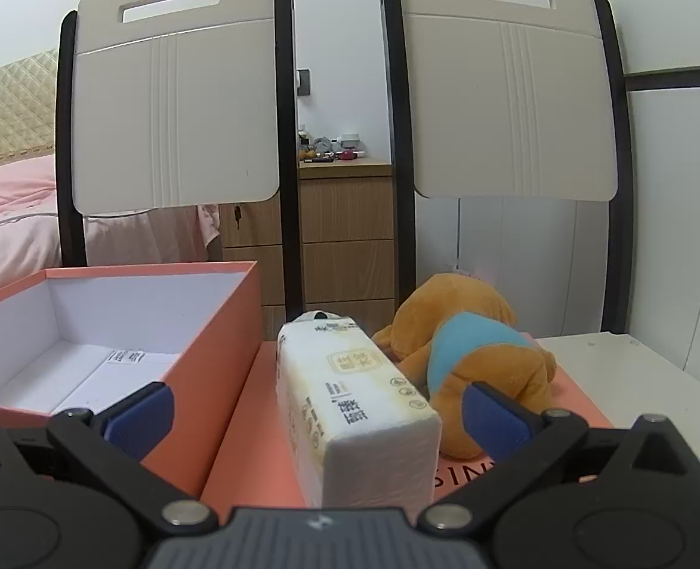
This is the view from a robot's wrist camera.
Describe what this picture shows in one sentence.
A gripper faces a pack of tissues and a plush toy on an orange surface beside an open box, with two chair backs, a bed and wooden drawers behind.

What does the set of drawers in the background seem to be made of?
The drawers seem to be made of wood.

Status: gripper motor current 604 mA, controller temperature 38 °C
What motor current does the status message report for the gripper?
604 mA

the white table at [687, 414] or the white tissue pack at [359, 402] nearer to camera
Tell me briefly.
I'd say the white tissue pack.

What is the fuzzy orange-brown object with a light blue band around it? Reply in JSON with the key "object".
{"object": "plush toy"}

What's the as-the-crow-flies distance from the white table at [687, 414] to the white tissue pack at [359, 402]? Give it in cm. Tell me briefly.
Best guess: 38.3 cm.

